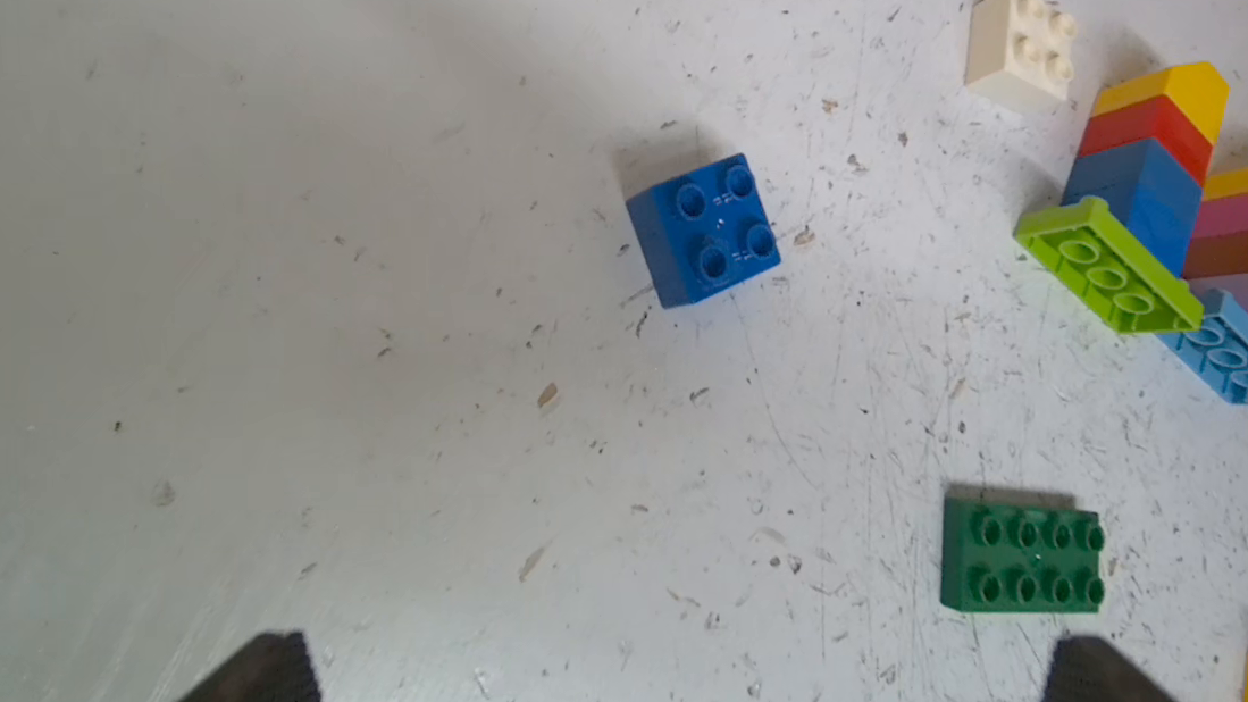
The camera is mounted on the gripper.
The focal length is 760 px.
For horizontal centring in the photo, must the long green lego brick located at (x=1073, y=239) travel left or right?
left
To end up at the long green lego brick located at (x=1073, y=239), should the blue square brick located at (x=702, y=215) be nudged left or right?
right
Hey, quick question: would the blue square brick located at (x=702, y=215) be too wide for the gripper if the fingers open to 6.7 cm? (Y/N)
N
